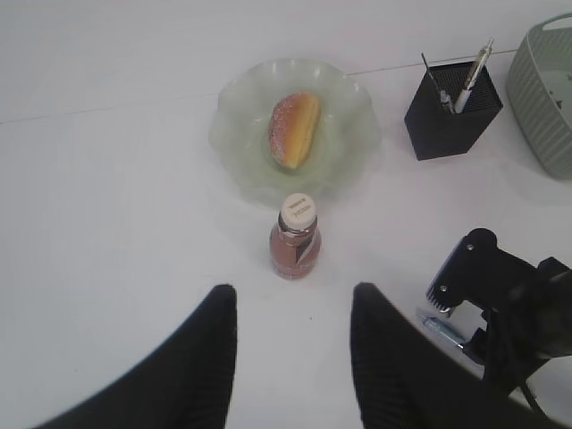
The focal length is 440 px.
[request] How far away does pixel (x=437, y=225) sit from the point where this was shot? [inches] Roughly is fine. Tell me briefly.
[reply] Measured from the camera, pixel (x=437, y=225) is 22in away.
[request] Judge whether pixel (x=132, y=195) lies more than 30in away from the camera.
[reply] No.
[request] How far off is pixel (x=390, y=164) from whoever took this picture? [inches] Roughly is fine. Tell me briefly.
[reply] The depth of pixel (x=390, y=164) is 24in.
[request] Length of the straight line joining pixel (x=218, y=185) and pixel (x=437, y=225)? [inches] Roughly is fine. Tell me briefly.
[reply] Taking depth into account, pixel (x=218, y=185) and pixel (x=437, y=225) are 11in apart.
[request] Need depth of pixel (x=218, y=185) from the camera. [inches] Roughly is fine. Tell me briefly.
[reply] From the lens, pixel (x=218, y=185) is about 23in away.
[request] What is the true 3D distance from pixel (x=366, y=123) to pixel (x=390, y=164)? [inches] Roughly is fine. Tell me briefly.
[reply] Straight-line distance, pixel (x=366, y=123) to pixel (x=390, y=164): 3in.
[request] Work out how far pixel (x=115, y=172) is from the camera's viewpoint. [inches] Roughly is fine. Tell me briefly.
[reply] The camera sees pixel (x=115, y=172) at a depth of 23in.
